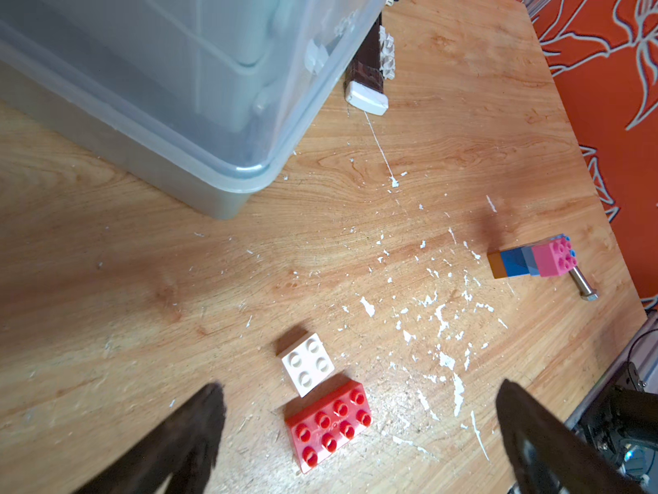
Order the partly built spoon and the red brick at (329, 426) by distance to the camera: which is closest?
The red brick

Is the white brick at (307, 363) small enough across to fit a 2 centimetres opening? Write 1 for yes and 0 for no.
0

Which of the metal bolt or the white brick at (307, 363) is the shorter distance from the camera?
The white brick

